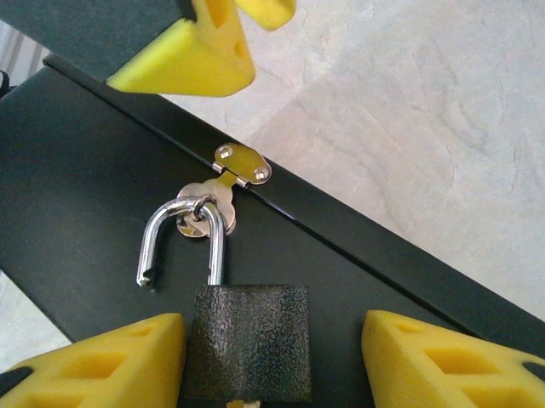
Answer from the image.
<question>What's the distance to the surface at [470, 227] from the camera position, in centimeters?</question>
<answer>Its depth is about 29.4 cm.</answer>
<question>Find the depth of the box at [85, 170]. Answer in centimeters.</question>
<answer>Looks like 12.5 cm.</answer>
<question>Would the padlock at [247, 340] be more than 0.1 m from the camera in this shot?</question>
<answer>no</answer>
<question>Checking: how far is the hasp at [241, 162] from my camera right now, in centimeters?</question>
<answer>Somewhere near 11.8 cm.</answer>
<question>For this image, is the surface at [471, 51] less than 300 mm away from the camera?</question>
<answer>no</answer>
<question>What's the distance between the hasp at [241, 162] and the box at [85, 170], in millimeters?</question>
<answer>They're about 60 mm apart.</answer>
